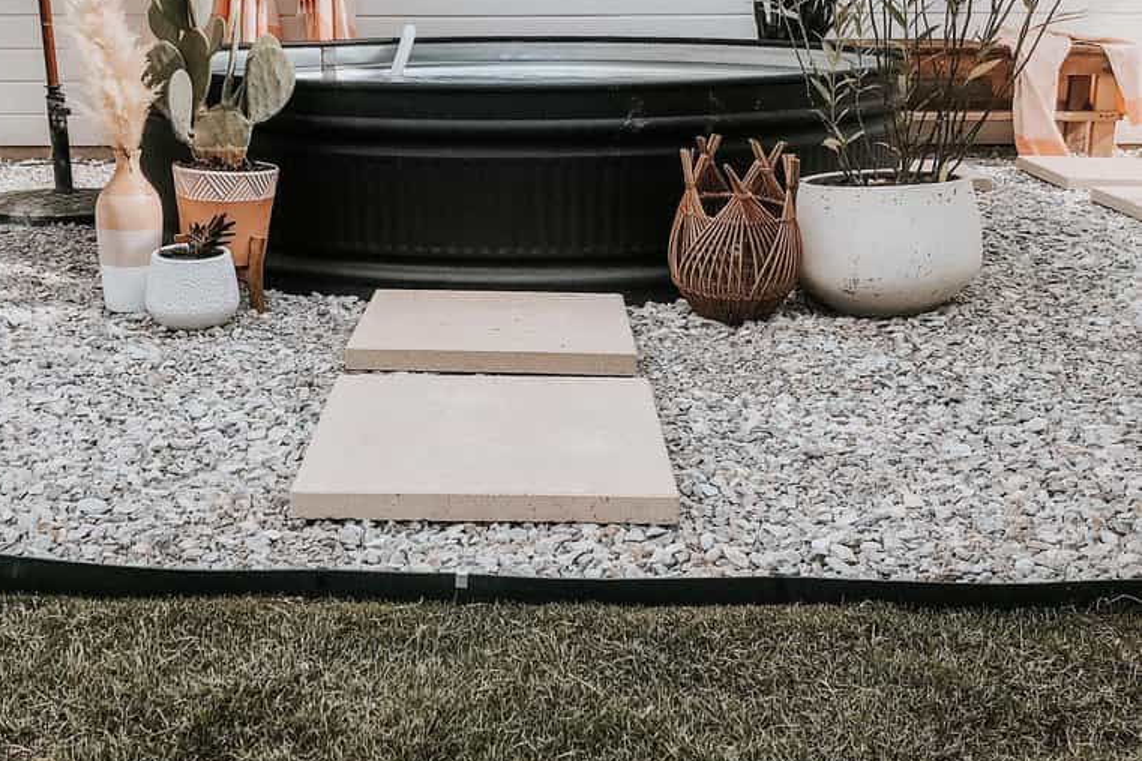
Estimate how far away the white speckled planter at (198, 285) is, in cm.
334.6
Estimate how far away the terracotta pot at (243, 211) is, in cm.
348.4
